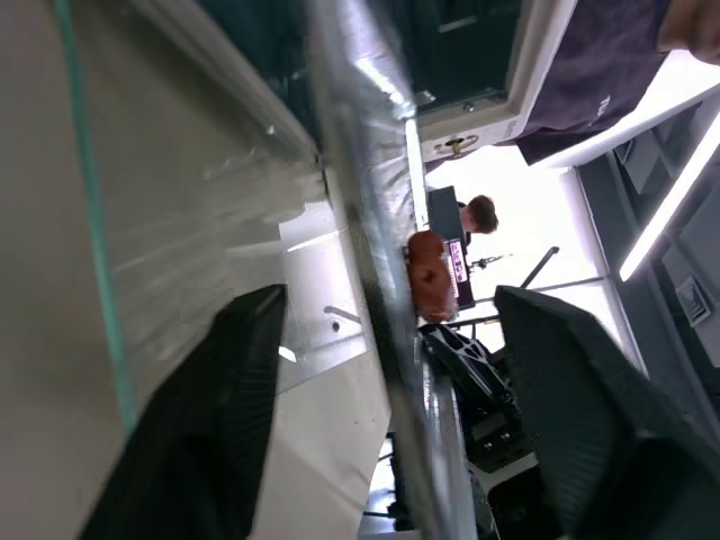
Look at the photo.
Input: Quick one: depth of the spot at (269,421)?
Output: Approximately 8.5 centimetres.
Input: Give me the range from the camera to the spot at (165,398).
Output: Approximately 6.8 centimetres.
Input: Need to know the nearer one: the spot at (498,303) or the spot at (582,368).
Output: That would be the spot at (582,368).
Input: What's the z-distance of the spot at (276,138) from the camera?
Output: The spot at (276,138) sits about 28.7 centimetres away.
